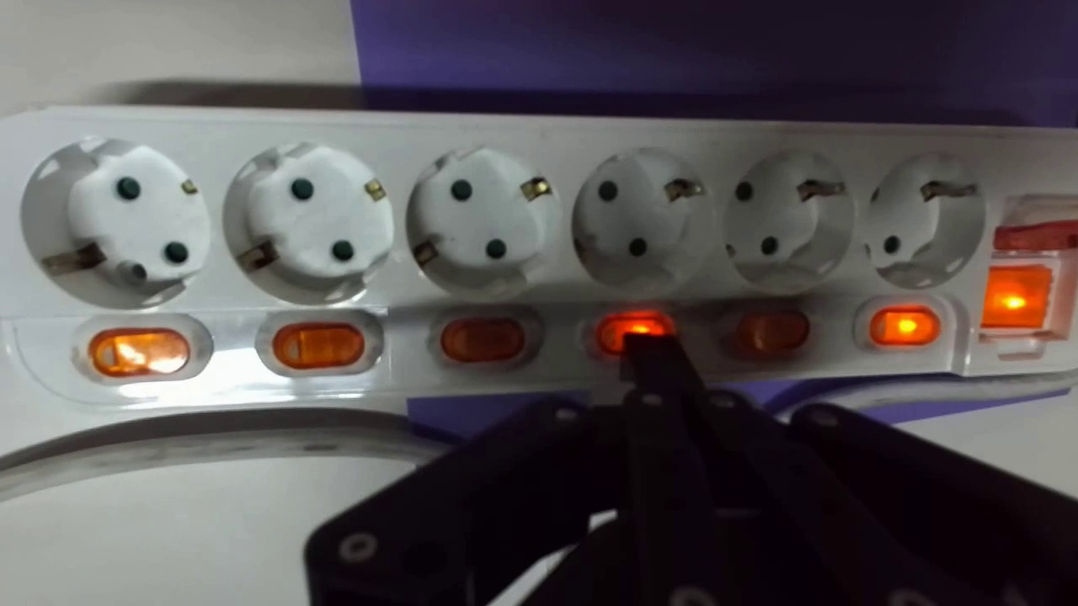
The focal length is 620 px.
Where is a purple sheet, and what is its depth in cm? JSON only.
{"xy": [716, 50], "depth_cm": 19.8}
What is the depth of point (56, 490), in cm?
19.0
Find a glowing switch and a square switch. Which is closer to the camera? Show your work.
Glowing switch: at (627, 321), depth ≈ 17.0 cm
Square switch: at (1017, 289), depth ≈ 19.0 cm
Comparison: 17.0 < 19.0
Closer: glowing switch
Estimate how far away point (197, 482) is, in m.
0.197
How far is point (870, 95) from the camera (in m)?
0.210
